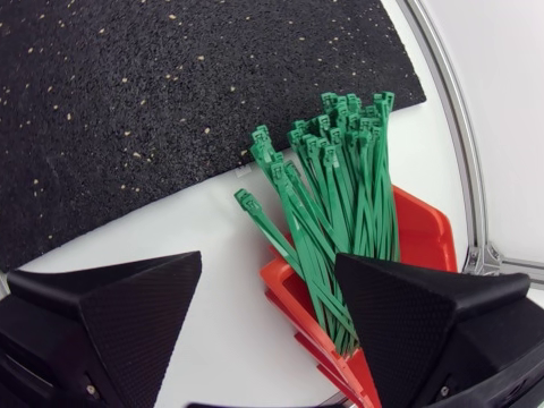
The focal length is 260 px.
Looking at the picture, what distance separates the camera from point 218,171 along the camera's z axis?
218mm

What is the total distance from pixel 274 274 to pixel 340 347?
0.503 ft

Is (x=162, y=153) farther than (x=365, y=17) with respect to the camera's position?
No

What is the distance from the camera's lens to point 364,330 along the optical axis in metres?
0.08

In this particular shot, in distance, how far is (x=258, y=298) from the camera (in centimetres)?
25.1

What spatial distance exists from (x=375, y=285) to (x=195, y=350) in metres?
0.23

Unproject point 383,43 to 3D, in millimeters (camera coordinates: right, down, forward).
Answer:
(161, -227, 291)

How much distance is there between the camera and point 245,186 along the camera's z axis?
239 millimetres

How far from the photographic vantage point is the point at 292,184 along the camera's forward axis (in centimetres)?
17.7

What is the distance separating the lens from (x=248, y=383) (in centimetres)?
25.2

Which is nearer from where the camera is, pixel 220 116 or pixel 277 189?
pixel 277 189

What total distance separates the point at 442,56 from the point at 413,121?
16.3cm

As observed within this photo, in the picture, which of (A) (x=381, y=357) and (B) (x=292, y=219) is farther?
(B) (x=292, y=219)

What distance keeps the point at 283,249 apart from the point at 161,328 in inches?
4.56

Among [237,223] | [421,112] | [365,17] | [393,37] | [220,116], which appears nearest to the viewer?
[220,116]

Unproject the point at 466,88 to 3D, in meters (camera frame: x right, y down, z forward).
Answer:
(0.366, -0.210, 0.345)

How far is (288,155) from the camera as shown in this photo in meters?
0.25

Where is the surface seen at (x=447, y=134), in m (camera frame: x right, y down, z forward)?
(0.318, -0.122, 0.377)

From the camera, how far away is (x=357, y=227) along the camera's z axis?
0.19m

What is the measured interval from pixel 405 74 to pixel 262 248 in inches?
12.45

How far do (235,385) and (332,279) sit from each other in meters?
0.18

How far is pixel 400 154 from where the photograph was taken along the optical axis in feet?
1.04

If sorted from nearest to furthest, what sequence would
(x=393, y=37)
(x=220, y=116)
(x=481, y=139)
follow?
(x=220, y=116)
(x=393, y=37)
(x=481, y=139)
